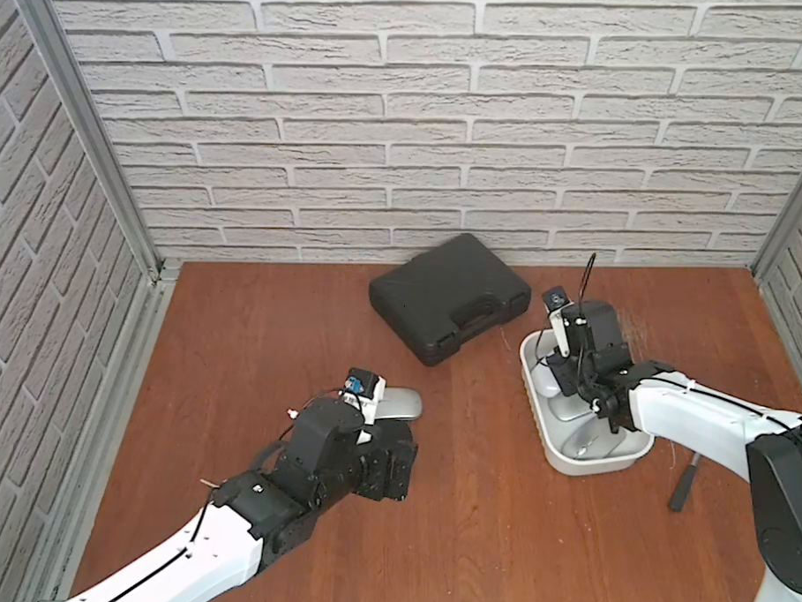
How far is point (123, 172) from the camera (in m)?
1.097
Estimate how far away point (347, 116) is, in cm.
102.7
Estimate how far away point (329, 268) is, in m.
1.228
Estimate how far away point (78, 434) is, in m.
1.032
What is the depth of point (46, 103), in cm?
92.9
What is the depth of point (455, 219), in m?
1.188
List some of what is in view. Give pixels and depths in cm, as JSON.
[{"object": "black plastic tool case", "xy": [437, 300], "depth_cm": 111.2}]
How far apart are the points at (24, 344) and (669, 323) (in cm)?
103.0
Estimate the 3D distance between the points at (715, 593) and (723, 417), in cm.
40.1
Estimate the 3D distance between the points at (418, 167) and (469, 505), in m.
0.570
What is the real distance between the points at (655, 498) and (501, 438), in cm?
24.0
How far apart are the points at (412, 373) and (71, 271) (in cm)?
56.2
